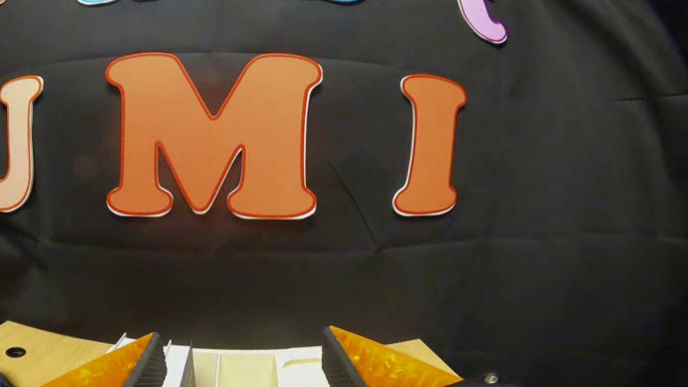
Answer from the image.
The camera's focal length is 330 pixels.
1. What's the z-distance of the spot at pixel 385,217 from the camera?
about 54.6 cm
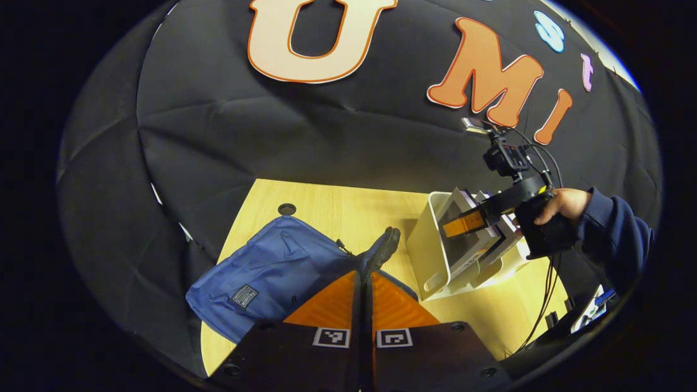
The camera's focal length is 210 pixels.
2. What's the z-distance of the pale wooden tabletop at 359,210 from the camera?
about 63.7 cm
